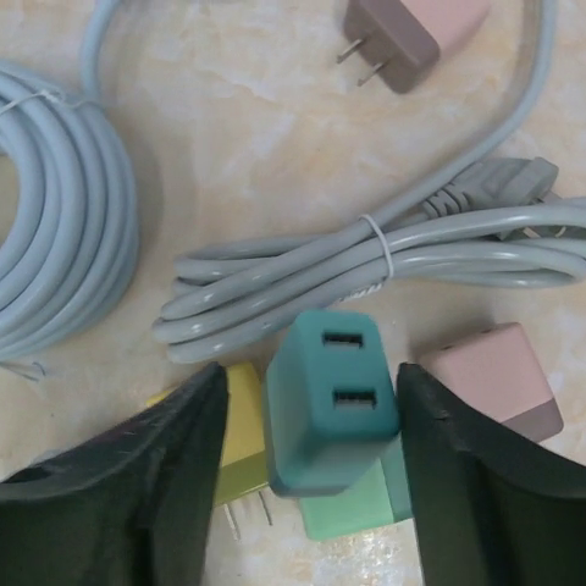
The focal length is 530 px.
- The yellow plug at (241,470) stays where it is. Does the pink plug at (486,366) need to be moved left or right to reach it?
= left
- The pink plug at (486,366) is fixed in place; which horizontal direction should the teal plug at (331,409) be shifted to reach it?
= right
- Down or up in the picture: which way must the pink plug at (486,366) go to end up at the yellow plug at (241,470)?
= down
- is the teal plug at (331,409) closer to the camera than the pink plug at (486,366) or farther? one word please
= closer
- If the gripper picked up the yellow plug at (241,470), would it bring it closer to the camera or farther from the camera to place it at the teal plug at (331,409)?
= closer
